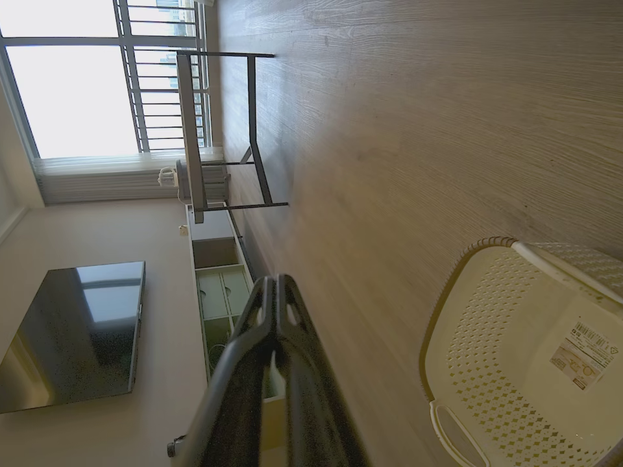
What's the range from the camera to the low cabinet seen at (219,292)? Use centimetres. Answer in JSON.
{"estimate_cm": 179.7}
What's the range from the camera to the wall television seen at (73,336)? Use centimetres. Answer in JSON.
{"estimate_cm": 157.0}
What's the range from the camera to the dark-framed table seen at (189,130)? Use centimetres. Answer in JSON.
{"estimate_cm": 125.4}
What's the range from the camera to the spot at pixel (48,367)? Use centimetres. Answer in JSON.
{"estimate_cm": 141.0}
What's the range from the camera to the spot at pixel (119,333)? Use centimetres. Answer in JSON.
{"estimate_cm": 164.6}
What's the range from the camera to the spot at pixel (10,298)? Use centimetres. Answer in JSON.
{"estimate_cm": 183.4}
